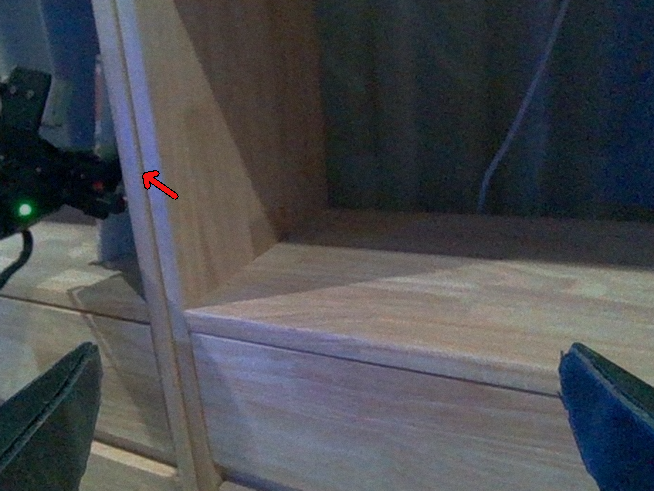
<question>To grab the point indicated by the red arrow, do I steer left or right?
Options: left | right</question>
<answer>left</answer>
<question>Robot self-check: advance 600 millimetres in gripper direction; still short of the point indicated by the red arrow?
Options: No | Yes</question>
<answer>No</answer>
